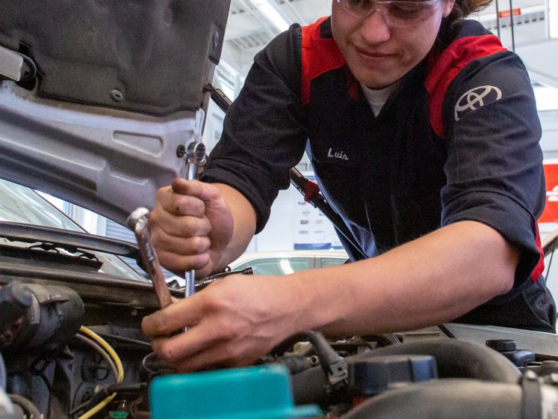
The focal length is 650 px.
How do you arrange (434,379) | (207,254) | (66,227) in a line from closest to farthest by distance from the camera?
(434,379) → (207,254) → (66,227)

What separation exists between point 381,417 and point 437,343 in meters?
0.18

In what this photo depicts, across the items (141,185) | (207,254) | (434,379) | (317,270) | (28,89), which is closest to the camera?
(434,379)

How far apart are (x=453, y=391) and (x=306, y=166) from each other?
817 centimetres

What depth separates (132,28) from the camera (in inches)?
47.1

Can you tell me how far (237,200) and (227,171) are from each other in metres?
0.07

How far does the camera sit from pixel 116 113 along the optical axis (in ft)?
4.06

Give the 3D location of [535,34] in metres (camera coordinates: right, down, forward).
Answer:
(3.34, -2.27, 8.38)

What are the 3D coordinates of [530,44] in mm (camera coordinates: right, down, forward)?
(3389, -2212, 8658)

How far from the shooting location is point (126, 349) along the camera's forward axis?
96 centimetres

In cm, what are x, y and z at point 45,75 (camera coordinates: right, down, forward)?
(-39, -22, 110)

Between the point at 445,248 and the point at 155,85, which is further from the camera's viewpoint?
the point at 155,85

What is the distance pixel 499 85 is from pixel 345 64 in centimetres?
31

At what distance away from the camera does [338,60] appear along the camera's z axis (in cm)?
121

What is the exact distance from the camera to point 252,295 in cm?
65

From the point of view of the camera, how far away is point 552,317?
1.29m

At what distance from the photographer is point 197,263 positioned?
896 mm

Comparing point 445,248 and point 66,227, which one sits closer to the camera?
point 445,248

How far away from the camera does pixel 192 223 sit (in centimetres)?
87

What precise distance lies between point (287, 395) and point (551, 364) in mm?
354

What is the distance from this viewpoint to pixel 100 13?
112 cm

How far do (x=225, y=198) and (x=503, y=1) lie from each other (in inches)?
260

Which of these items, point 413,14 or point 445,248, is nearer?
point 445,248
